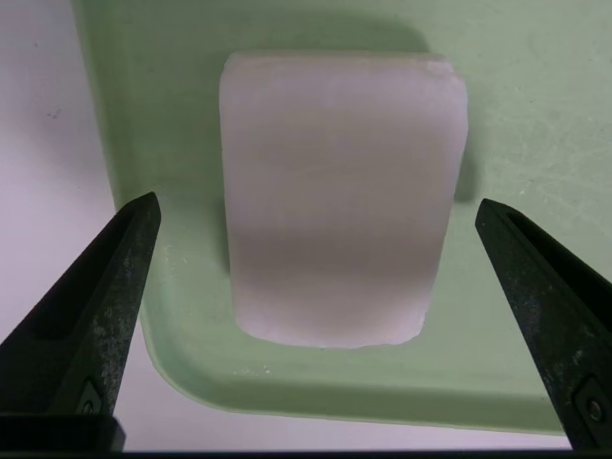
> Would a ruler show the white block at (x=337, y=194) as wider than 3 cm?
Yes.
> How far is the green tray at (x=590, y=114) from the white block at (x=337, y=194)?
Roughly 8 cm.
> How far into the scene is the white block at (x=337, y=194), counting from the camera?
11 cm.
